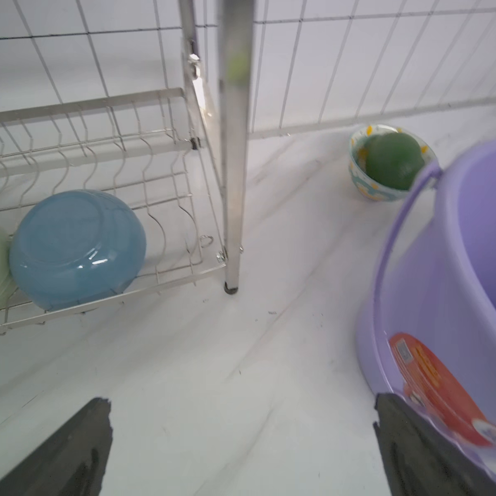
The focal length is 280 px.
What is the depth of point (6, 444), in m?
0.224
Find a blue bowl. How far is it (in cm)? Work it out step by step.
Position in the image: (77, 246)
Endpoints: (62, 192), (90, 301)
Apparent size = sqrt((90 - 62)^2 + (301 - 192)^2) = 113 px
Physical size: about 9.2 cm
Depth = focal length * physical size / apparent size = 280 * 9.2 / 113 = 22.8 cm
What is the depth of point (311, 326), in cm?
29.3
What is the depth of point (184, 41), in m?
0.235
